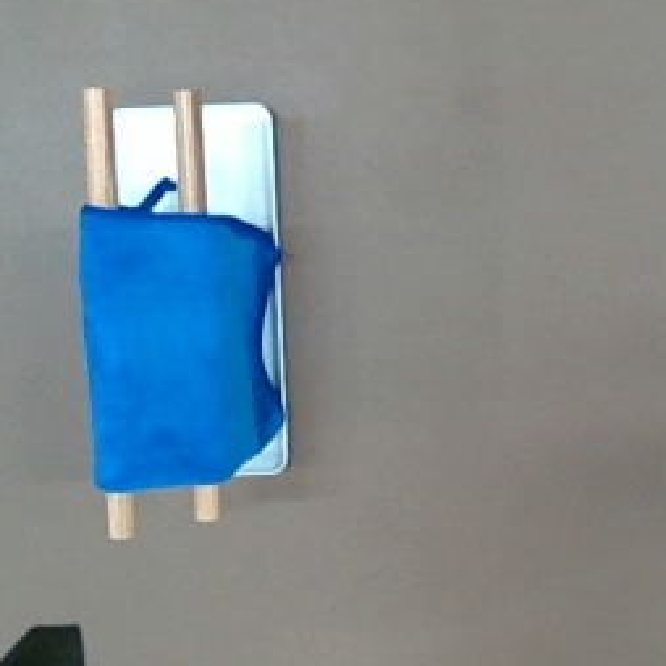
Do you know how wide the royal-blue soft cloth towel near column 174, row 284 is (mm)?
That'd be about 102 millimeters.

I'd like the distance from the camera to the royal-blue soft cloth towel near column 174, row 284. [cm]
The camera is 54.4 centimeters from the royal-blue soft cloth towel near column 174, row 284.

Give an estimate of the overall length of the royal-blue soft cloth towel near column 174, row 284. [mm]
148 millimeters, roughly.

